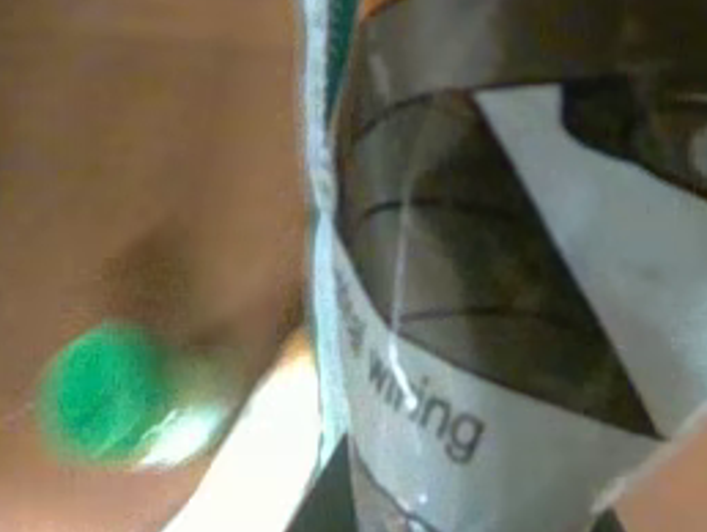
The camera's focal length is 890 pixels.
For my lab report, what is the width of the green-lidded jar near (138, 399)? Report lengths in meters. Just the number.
0.068
